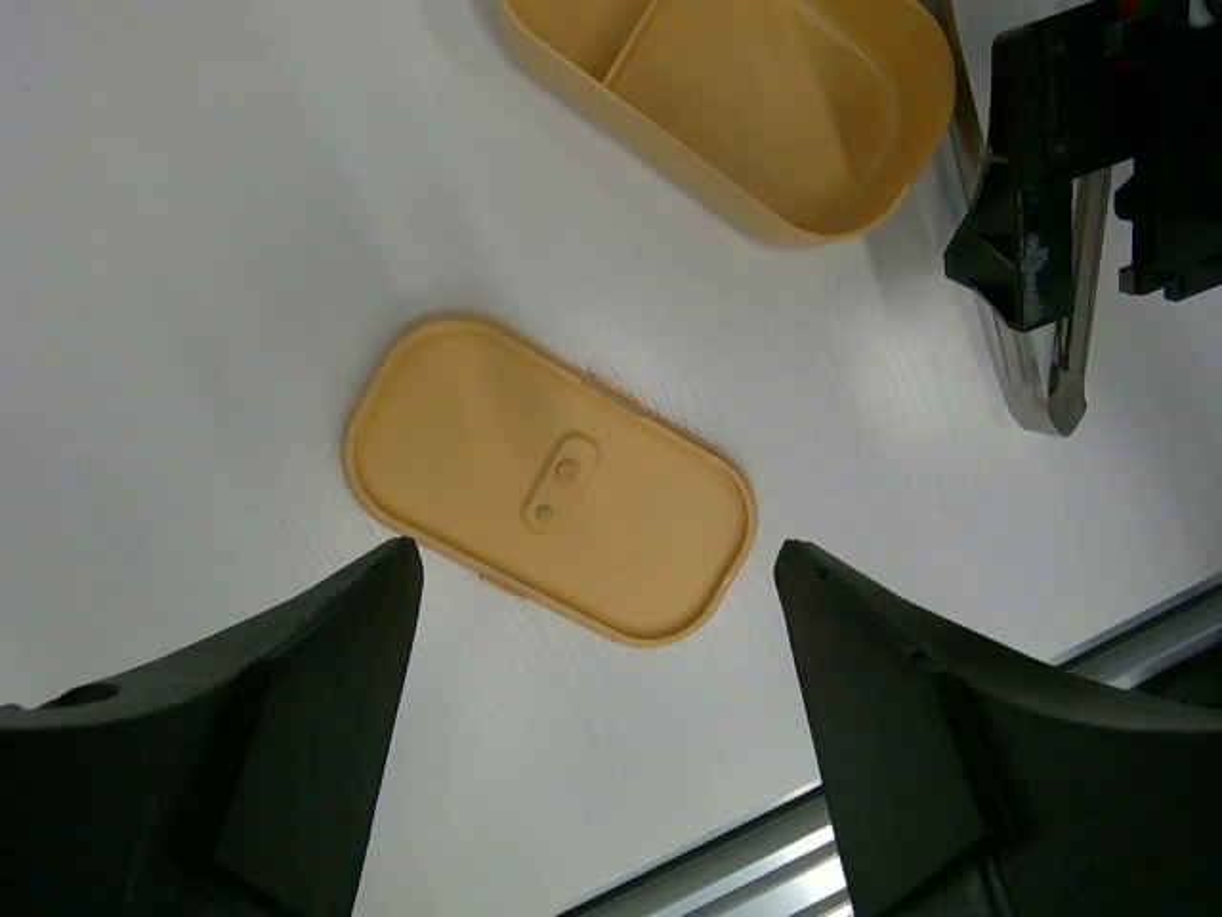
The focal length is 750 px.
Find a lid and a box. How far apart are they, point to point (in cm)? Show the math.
Lid: at (550, 478), depth ≈ 32.9 cm
Box: at (745, 96), depth ≈ 32.3 cm
Difference in the image plane ≈ 18.8 cm
Depth difference = 32.9 - 32.3 = 0.6 cm
Total distance = √(difference in the image plane² + depth difference²) = √(18.8² + 0.6²) = 18.8 cm
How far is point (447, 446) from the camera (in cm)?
32.1
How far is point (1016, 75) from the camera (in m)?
0.23
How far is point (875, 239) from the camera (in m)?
0.34
